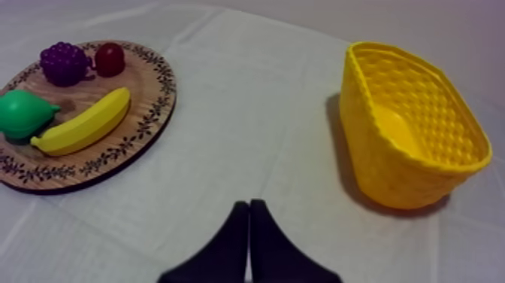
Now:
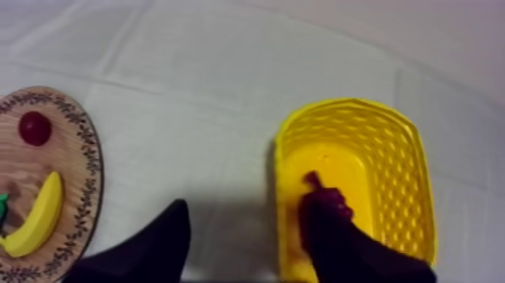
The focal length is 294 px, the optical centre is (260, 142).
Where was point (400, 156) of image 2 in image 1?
[435, 100]
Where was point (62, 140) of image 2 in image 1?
[136, 74]
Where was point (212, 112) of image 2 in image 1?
[277, 75]
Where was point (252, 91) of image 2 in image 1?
[308, 68]
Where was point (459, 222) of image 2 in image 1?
[494, 180]
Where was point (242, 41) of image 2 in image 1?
[295, 42]
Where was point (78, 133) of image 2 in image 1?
[155, 69]
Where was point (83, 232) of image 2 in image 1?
[146, 135]
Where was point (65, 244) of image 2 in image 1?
[119, 145]
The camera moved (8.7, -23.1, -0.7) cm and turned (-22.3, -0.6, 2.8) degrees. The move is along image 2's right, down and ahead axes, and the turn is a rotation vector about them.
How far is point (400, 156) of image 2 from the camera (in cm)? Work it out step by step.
Same point in image 1: (435, 100)
Lens distortion: too large to triangulate
Depth ≈ 32.6 cm
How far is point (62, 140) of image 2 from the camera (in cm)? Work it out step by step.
Same point in image 1: (136, 74)
Lens distortion: too large to triangulate
Depth ≈ 33.7 cm
